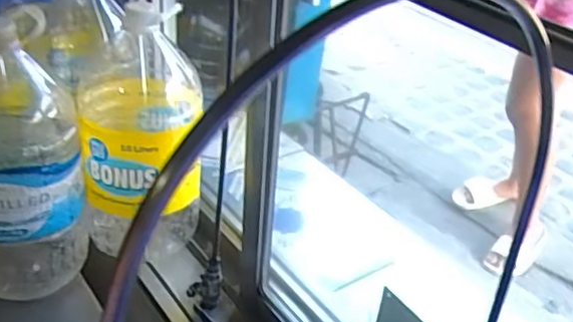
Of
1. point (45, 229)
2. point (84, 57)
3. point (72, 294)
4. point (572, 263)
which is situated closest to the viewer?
point (45, 229)

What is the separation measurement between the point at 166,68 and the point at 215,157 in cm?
39.6

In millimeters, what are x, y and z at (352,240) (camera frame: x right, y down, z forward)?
(134, 161, 1247)

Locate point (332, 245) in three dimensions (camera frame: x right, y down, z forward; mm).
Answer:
(94, 171, 1249)

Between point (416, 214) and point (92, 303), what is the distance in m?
1.453

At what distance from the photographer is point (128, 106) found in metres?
1.112

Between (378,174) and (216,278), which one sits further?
(378,174)

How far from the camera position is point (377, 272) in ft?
3.817

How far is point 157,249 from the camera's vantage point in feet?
3.743

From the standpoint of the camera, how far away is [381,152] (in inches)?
101.72

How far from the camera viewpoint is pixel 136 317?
1043mm

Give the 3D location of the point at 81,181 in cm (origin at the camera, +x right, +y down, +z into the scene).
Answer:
(-32.1, 3.1, 96.8)

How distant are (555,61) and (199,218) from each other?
87.2 centimetres

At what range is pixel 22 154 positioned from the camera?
853 mm

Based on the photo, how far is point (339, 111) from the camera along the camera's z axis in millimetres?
2601

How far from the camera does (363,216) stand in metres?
1.315

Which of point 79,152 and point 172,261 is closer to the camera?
point 79,152

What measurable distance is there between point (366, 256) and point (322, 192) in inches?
9.86

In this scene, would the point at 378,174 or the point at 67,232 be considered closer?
the point at 67,232

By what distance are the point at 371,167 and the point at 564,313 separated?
0.936 m

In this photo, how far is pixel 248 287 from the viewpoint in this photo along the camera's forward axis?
106.1 cm

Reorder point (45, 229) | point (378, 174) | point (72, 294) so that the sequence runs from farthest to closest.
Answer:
point (378, 174) → point (72, 294) → point (45, 229)

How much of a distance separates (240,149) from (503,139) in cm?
159.2
